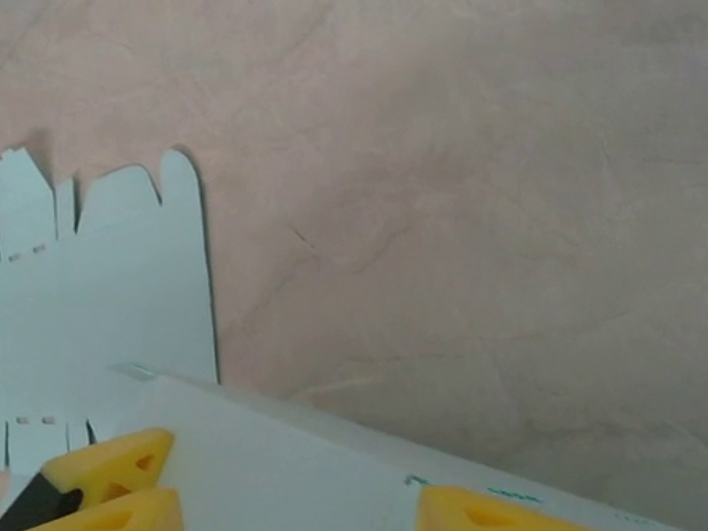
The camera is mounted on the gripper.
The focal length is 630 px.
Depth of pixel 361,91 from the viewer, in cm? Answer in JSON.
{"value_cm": 32.9}
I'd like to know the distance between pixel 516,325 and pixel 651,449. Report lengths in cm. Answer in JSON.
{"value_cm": 6.9}
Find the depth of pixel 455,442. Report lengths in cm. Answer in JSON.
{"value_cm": 29.0}
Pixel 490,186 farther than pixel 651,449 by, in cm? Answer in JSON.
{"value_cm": 4.1}
